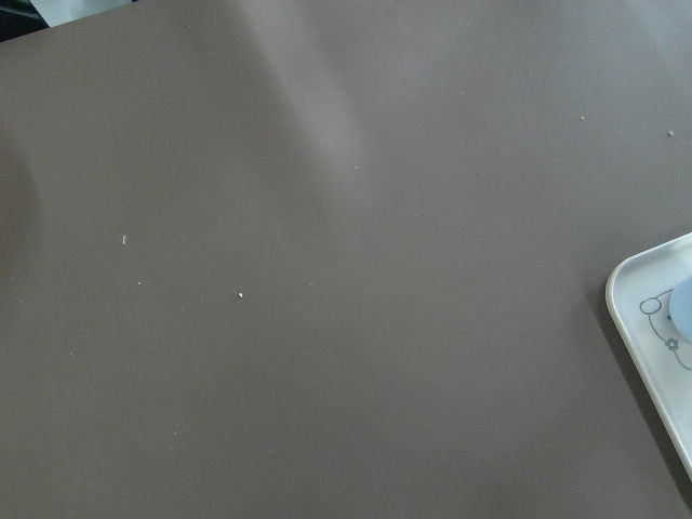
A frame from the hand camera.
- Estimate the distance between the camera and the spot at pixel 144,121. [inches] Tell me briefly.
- Maybe 16.2 inches.
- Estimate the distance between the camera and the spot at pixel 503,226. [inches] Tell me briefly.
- Maybe 16.1 inches.
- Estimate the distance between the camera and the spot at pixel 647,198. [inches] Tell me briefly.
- Maybe 16.7 inches.
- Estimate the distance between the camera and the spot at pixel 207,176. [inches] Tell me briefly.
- Maybe 15.9 inches.
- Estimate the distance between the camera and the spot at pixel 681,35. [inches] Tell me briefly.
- Maybe 18.2 inches.
